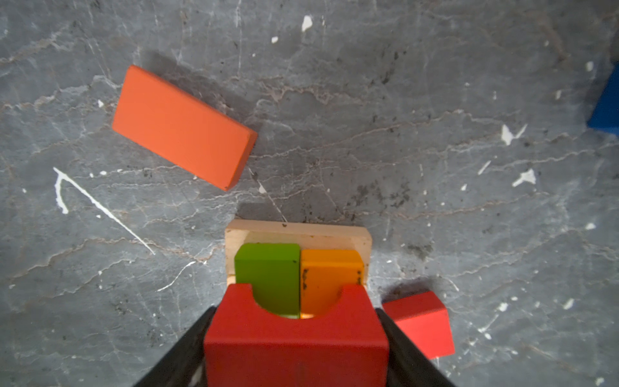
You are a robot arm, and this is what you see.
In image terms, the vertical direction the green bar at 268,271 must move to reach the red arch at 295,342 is down.
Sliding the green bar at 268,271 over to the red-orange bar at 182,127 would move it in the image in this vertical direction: up.
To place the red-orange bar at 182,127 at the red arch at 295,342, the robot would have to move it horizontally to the right in the image.
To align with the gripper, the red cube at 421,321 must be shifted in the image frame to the left.
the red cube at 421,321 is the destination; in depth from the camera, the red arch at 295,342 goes farther
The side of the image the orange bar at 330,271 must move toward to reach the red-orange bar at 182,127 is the left.
